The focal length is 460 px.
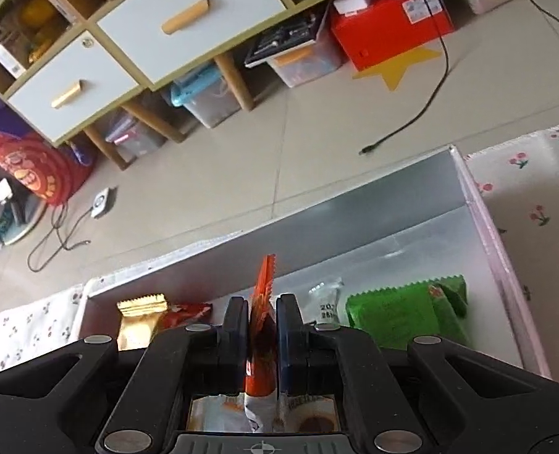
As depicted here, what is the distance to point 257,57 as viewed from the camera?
0.906 metres

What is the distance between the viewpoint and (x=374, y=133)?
0.793 meters

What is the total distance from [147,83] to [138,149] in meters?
0.279

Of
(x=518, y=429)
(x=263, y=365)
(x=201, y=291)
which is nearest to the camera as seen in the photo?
(x=518, y=429)

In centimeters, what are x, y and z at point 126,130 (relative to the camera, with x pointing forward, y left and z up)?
(115.1, 40.2, 25.2)

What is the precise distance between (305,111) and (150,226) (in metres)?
0.434

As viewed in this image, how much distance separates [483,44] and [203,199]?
651 millimetres

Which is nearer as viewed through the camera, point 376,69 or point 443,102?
point 443,102

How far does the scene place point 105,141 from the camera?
1191 millimetres

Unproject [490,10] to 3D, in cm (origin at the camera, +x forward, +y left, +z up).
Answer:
(78.3, -42.9, 42.5)

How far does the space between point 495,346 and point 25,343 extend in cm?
41.3

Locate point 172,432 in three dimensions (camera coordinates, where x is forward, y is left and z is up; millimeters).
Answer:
(61, 15, -30)

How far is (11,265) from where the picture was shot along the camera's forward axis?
1.418 m

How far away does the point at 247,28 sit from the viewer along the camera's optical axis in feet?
2.802

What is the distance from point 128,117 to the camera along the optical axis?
1.124 meters

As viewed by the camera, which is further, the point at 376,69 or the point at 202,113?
the point at 202,113

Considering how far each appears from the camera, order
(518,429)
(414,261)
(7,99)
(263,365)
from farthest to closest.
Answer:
(7,99) → (414,261) → (263,365) → (518,429)

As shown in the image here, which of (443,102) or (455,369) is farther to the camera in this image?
(443,102)

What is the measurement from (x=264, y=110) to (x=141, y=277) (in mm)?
811

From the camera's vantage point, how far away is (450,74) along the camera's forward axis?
762mm

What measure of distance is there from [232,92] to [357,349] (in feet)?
3.298

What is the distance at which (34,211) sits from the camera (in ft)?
4.859

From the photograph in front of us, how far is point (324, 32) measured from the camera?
88.7 centimetres
